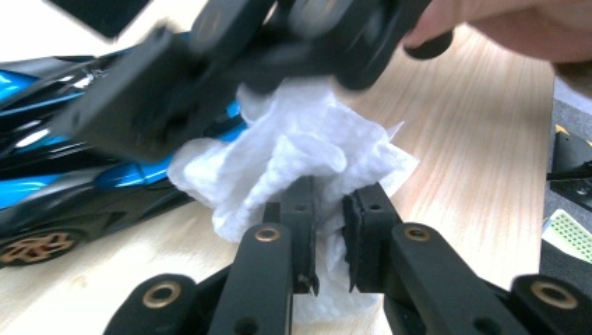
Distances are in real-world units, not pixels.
distance from point (49, 176) to point (77, 73) is roughly 0.04 m
Seen from the camera, point (131, 17) lies at a depth of 0.11 m.
For point (97, 102) versus point (49, 176), closer to the camera is point (97, 102).
The camera sees point (17, 43) at a depth of 0.14 m.
